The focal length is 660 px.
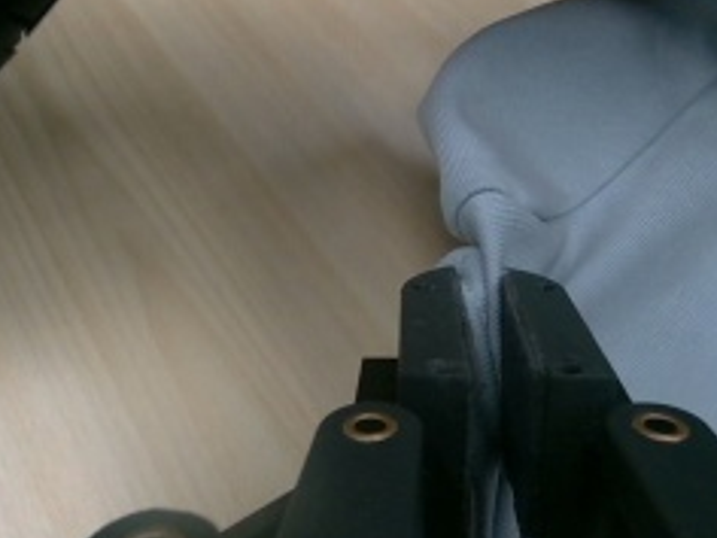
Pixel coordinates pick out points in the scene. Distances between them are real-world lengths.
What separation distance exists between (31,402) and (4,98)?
8.9 cm

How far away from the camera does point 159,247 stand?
17.0 centimetres

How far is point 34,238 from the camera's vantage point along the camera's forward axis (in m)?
0.169

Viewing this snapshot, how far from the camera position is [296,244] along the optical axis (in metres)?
0.173

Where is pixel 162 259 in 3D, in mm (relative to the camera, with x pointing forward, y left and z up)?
(168, 48, 2)

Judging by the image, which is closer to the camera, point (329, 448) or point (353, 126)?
point (329, 448)

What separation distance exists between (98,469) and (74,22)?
13.3 cm

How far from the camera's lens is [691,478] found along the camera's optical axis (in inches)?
2.30

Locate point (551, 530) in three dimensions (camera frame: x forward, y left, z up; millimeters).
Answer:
(77, -23, -31)

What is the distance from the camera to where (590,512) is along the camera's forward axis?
7.5 cm

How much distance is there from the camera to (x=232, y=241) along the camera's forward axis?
0.172 m

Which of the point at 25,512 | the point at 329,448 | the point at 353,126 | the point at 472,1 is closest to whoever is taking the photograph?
the point at 329,448

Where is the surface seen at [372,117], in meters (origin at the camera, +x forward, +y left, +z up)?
(0.196, -0.005, 0.045)

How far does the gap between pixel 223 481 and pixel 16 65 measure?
0.134 m

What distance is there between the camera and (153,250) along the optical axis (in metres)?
0.169

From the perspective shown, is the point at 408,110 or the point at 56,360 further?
the point at 408,110

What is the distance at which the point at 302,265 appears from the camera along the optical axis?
0.170 meters

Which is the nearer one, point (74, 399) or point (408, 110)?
point (74, 399)

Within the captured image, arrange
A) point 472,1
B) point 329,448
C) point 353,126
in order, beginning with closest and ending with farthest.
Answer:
point 329,448 → point 353,126 → point 472,1

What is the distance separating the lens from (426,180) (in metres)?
0.186

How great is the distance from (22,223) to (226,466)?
0.266 ft

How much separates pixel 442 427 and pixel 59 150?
14.6 centimetres

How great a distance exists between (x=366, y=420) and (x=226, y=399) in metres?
0.086
